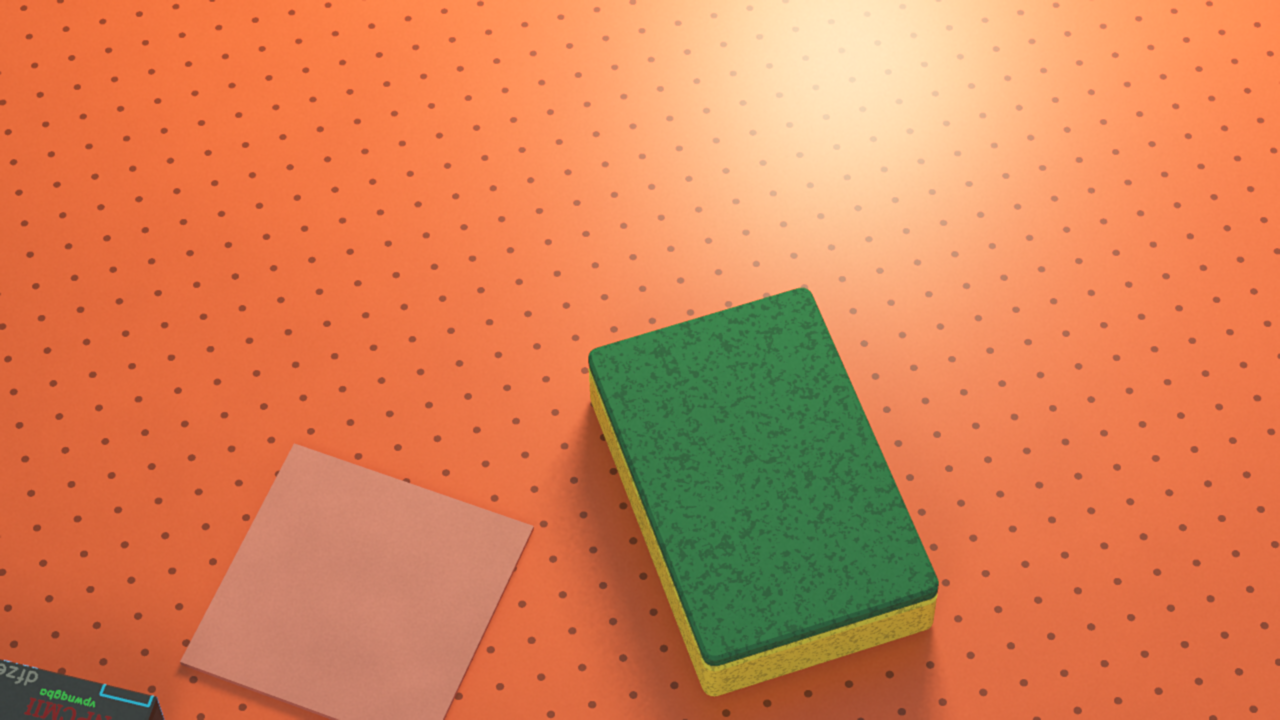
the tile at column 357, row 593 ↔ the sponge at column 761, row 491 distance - 123 mm
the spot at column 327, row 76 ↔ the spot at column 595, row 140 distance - 92 mm
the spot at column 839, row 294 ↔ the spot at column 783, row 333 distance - 45 mm
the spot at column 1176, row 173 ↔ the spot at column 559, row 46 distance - 205 mm
